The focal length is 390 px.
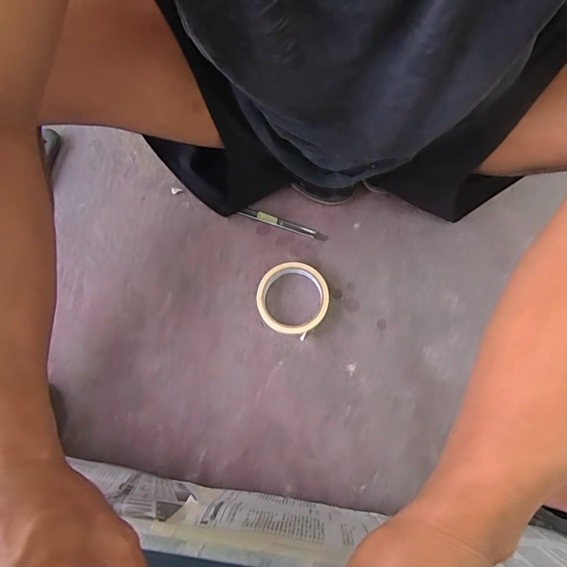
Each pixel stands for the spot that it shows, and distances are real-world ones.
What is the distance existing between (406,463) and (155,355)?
0.34 m

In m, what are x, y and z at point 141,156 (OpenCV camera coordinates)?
(-0.214, -0.192, 0.603)

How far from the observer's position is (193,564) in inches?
10.22

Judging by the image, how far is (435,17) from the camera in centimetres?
23.3

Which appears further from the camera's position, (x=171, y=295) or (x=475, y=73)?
(x=171, y=295)

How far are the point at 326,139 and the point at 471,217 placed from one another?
0.906 feet

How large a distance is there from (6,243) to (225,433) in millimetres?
340

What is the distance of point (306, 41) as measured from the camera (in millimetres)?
280

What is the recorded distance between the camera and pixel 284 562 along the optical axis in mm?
265

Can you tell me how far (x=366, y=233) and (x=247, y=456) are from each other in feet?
1.10

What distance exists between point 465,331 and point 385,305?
110mm

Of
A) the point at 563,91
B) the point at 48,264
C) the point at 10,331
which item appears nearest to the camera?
the point at 10,331

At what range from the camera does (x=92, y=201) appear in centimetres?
58.2

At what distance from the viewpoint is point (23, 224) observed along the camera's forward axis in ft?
0.80

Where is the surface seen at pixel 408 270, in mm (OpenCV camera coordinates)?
(171, -17, 531)

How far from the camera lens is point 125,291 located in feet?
1.77

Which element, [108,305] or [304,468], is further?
[108,305]

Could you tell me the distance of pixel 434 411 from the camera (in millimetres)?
478

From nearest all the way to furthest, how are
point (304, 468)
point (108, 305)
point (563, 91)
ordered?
point (563, 91)
point (304, 468)
point (108, 305)

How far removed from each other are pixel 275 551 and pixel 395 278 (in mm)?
361

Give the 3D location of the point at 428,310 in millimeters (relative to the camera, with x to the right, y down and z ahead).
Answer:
(194, 37, 515)

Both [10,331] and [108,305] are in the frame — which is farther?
[108,305]

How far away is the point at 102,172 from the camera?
598mm
